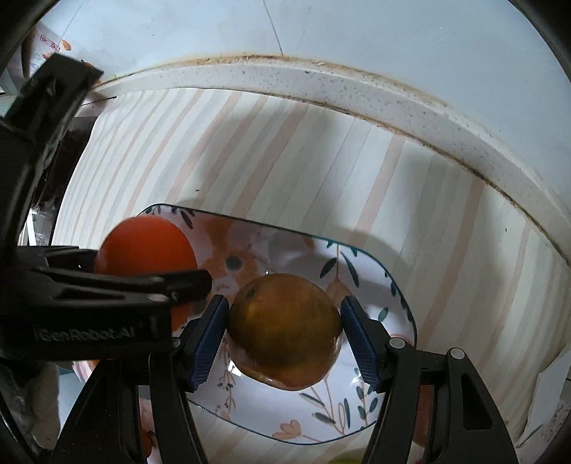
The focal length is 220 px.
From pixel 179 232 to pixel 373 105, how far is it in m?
0.18

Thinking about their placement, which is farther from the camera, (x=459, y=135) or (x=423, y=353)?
(x=459, y=135)

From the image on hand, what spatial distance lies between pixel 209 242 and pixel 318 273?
0.09 meters

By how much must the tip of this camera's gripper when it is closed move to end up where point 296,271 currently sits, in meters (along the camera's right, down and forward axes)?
(0.007, -0.016, 0.025)

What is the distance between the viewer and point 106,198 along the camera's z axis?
23.7 cm

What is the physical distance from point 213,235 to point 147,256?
61 mm

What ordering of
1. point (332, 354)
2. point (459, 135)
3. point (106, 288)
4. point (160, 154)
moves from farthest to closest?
point (160, 154), point (459, 135), point (332, 354), point (106, 288)

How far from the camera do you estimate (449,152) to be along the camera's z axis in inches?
5.64

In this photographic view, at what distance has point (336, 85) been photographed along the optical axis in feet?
0.48

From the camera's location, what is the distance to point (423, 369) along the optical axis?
62 mm

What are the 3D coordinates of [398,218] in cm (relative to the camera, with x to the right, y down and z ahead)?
(8.7, -1.8, 15.3)

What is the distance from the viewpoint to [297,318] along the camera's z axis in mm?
94

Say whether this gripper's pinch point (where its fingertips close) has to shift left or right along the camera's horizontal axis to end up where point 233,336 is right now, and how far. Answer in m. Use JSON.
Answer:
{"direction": "left", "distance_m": 0.026}

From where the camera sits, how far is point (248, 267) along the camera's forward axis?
6.47 inches

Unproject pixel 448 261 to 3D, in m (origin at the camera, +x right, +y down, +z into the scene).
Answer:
(0.129, 0.015, 0.139)

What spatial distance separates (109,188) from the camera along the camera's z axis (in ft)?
0.78

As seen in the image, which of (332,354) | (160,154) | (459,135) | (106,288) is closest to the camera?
(106,288)

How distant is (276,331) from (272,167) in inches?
5.40

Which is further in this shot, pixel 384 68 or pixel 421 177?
pixel 421 177

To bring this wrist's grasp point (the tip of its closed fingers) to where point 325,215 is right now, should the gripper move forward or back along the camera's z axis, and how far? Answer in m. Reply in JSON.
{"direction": "forward", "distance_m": 0.037}

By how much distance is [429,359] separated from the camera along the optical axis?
0.215 ft

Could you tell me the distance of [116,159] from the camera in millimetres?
245

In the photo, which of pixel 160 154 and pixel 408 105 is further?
pixel 160 154

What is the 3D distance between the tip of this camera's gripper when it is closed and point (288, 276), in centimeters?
2.9

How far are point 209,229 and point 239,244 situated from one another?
2.7 centimetres

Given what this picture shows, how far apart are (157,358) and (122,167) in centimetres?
29.3

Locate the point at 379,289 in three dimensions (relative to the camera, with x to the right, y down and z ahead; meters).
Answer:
(0.060, 0.029, 0.129)
